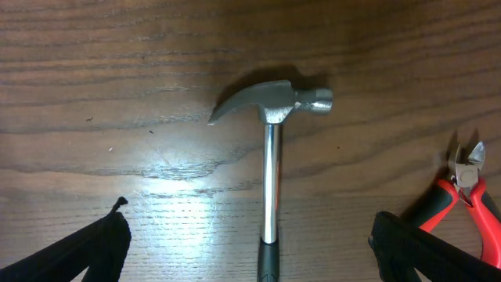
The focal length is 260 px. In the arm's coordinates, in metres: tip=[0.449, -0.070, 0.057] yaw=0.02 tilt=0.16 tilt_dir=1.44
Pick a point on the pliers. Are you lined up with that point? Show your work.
Pliers: at (462, 186)
Going straight down, the gripper lands at: (246, 166)
Offset right in the image ≈ 0.131 m
Offset up in the image ≈ -0.009 m
Image right, in the arm's axes = (cos(yaw), sin(yaw)) = (cos(0.02), sin(0.02)) = (1.000, 0.020)
Image up, in the arm's axes = (-sin(yaw), cos(yaw)) = (-0.020, 1.000)
Move = offset right · image right + offset up · image up = 0.131 · (1.000, 0.020) + (-0.009) · (-0.020, 1.000) = (0.131, -0.006) m
Goal = tip + move = (0.449, -0.070) + (0.131, -0.006) = (0.580, -0.076) m
Length of the move = √(0.131² + (-0.006)²) = 0.131 m
Lined up (within 0.02 m)? 0.131 ≥ 0.02, so no
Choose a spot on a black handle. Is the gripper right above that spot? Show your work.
Black handle: at (268, 259)
Going straight down, the gripper lands at: (246, 166)
Offset right in the image ≈ 0.016 m
Offset up in the image ≈ -0.063 m
Image right, in the arm's axes = (cos(yaw), sin(yaw)) = (cos(0.02), sin(0.02)) = (1.000, 0.020)
Image up, in the arm's axes = (-sin(yaw), cos(yaw)) = (-0.020, 1.000)
Move = offset right · image right + offset up · image up = 0.016 · (1.000, 0.020) + (-0.063) · (-0.020, 1.000) = (0.017, -0.063) m
Goal = tip + move = (0.449, -0.070) + (0.017, -0.063) = (0.466, -0.133) m
Length of the move = √(0.017² + (-0.063)²) = 0.065 m
Lined up (within 0.02 m)? 0.065 ≥ 0.02, so no
